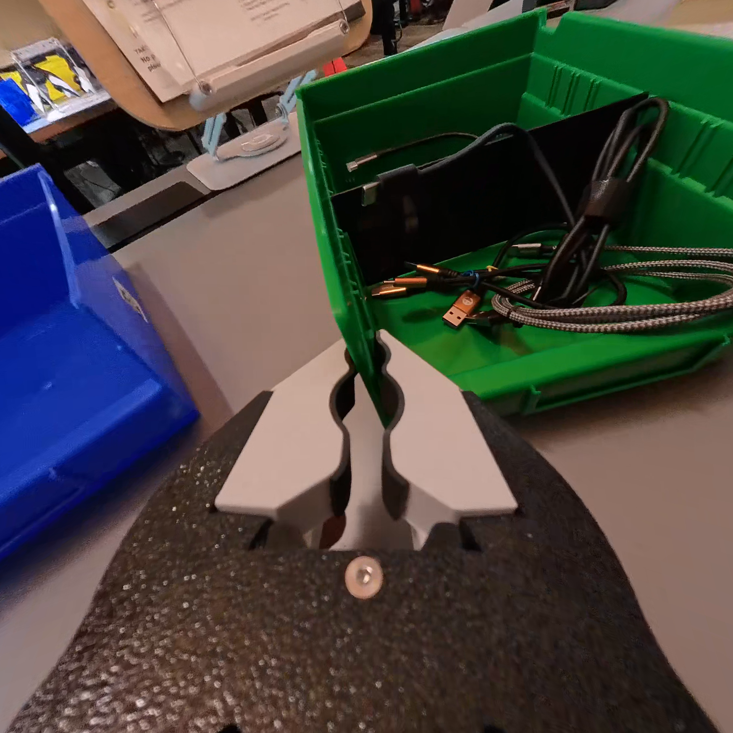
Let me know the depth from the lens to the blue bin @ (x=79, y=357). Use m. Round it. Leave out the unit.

0.27

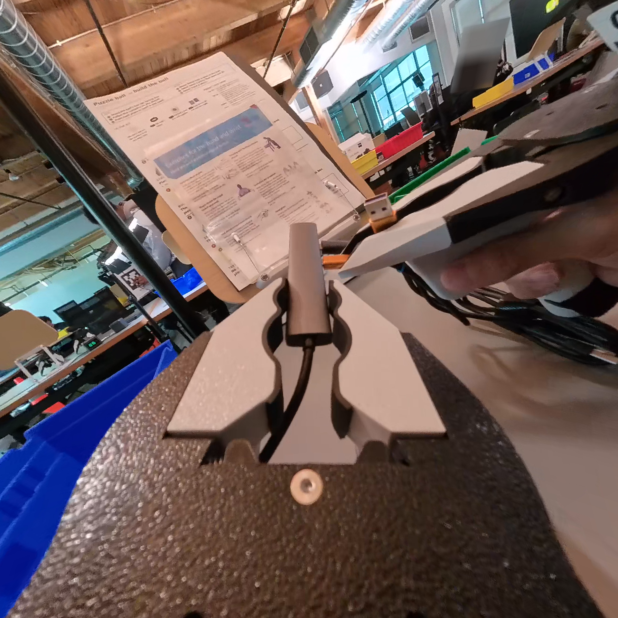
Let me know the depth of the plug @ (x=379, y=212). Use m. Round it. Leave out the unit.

0.15

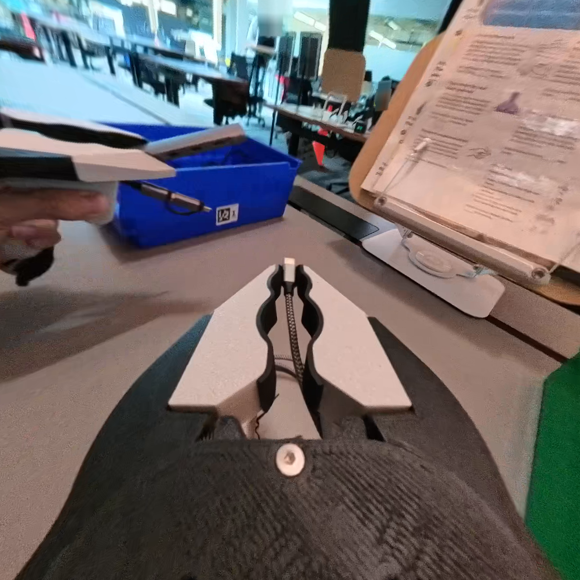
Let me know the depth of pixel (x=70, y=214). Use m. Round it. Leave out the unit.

0.17

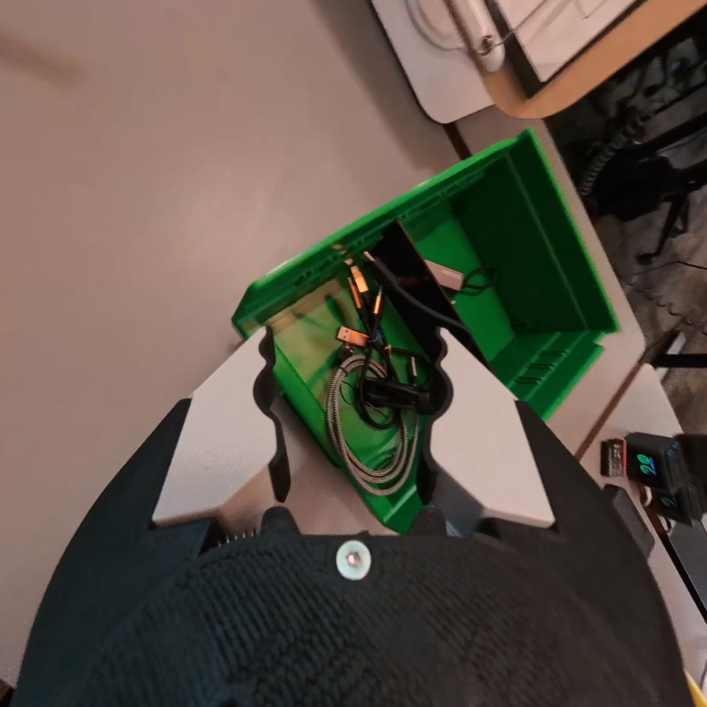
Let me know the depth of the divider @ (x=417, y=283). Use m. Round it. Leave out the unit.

0.26

